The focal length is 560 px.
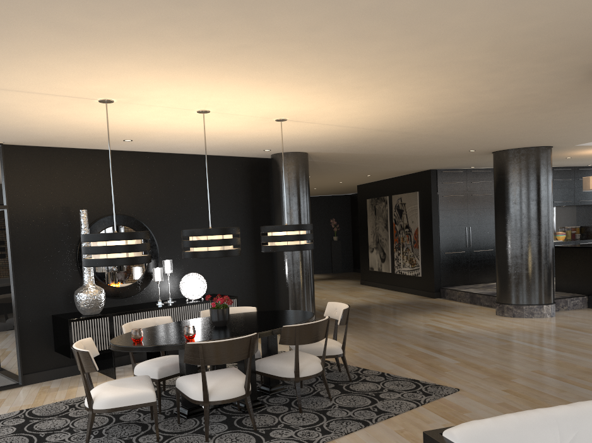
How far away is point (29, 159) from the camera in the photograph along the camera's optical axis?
21.0 feet

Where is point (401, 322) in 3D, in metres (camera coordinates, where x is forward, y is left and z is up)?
(9.14, -1.75, -1.67)

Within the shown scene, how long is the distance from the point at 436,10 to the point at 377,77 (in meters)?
1.27

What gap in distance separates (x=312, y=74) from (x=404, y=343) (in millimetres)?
4570

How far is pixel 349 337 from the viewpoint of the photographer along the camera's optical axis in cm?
809

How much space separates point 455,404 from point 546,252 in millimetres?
4978

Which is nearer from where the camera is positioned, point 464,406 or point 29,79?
point 29,79

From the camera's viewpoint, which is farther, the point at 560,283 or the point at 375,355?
the point at 560,283

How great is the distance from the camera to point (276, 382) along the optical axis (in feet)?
17.9

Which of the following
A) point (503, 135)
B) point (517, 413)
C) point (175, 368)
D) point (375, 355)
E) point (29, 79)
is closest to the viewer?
point (517, 413)

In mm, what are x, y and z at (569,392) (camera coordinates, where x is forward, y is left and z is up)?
(5053, -2520, -1580)

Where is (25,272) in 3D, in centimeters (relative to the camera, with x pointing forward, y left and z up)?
(629, 309, -58)

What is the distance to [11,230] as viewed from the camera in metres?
6.22

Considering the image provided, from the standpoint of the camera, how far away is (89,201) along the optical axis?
682 centimetres

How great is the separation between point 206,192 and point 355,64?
436cm

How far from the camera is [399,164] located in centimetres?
1064

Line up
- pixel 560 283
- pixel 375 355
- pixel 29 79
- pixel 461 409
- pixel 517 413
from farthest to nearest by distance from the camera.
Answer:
pixel 560 283 > pixel 375 355 > pixel 461 409 > pixel 29 79 > pixel 517 413

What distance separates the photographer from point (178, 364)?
201 inches

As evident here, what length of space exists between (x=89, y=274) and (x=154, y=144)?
1735 millimetres

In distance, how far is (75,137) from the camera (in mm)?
6082

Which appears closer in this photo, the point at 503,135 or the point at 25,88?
the point at 25,88

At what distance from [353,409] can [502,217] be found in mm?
5553

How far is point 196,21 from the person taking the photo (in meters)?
2.99
